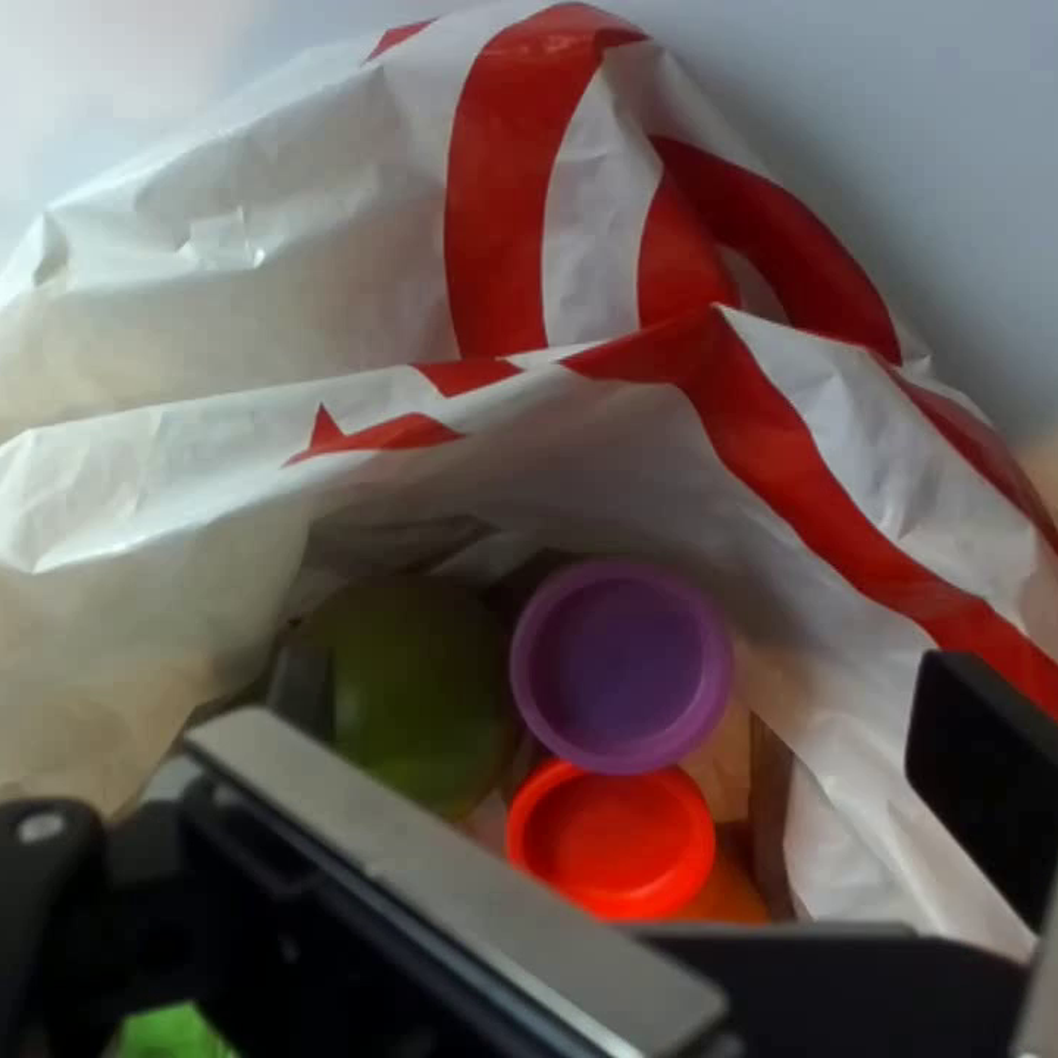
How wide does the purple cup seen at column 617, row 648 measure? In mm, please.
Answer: The real width of the purple cup seen at column 617, row 648 is roughly 49 mm.
